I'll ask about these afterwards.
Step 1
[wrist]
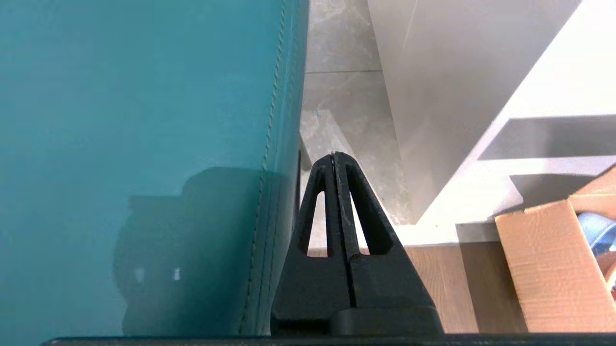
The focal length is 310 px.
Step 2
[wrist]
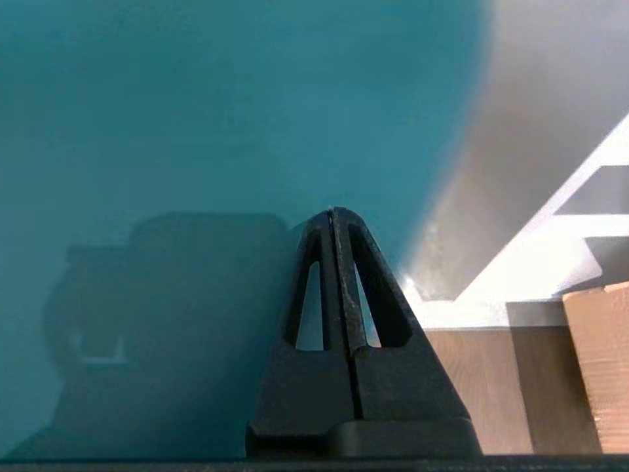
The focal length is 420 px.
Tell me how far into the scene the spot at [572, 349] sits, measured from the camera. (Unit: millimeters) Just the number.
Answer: 722
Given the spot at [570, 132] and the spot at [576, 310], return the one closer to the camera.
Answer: spot at [570, 132]
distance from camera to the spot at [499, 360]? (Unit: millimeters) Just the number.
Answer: 717
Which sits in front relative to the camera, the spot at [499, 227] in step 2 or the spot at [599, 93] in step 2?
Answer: spot at [599, 93] in step 2
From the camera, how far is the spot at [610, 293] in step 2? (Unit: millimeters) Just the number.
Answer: 604
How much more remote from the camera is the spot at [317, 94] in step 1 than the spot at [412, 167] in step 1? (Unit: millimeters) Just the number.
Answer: 219
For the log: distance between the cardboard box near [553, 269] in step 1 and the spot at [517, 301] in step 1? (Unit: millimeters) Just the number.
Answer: 170
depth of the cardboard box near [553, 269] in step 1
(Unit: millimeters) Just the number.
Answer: 535
